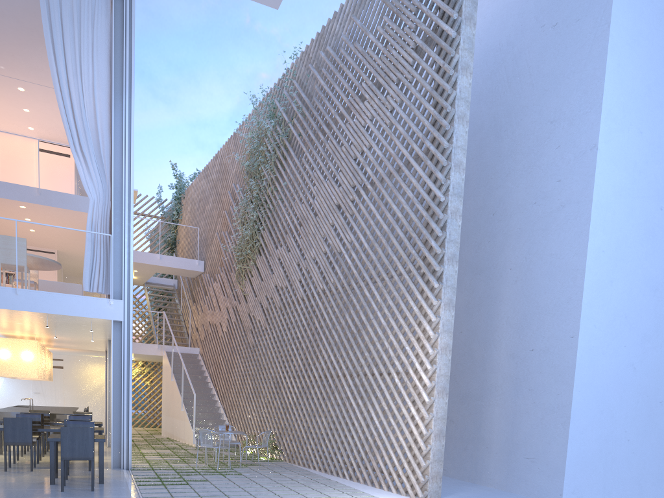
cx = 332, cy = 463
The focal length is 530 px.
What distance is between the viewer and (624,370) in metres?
3.98

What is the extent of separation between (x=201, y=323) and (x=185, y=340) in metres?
0.93

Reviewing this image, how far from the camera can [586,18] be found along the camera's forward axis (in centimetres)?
370

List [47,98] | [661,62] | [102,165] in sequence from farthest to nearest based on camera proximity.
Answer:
[47,98] > [102,165] > [661,62]

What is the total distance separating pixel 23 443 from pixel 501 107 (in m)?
4.75

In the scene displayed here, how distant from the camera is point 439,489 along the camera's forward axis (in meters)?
3.90

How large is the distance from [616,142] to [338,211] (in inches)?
84.9

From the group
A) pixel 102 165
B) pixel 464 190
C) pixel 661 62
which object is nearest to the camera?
pixel 661 62

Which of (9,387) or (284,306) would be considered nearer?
(284,306)

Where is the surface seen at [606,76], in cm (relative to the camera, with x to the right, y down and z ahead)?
(184, -259, 357)

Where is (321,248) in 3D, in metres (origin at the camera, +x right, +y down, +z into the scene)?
(-0.09, -1.99, 4.95)

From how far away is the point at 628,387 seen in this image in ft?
13.2

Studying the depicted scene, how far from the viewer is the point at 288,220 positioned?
556cm

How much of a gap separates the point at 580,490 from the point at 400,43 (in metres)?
3.54

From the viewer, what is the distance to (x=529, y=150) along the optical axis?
4191 millimetres

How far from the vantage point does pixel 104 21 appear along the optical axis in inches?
164

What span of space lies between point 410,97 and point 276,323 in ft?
8.47

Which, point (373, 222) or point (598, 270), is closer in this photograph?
point (598, 270)

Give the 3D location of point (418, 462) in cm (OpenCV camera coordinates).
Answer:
(63, -1, 390)

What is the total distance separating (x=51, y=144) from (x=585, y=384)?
6964 mm

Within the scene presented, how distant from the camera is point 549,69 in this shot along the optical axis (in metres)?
4.00

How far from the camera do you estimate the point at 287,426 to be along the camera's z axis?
18.6ft

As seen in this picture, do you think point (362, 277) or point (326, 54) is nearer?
point (362, 277)
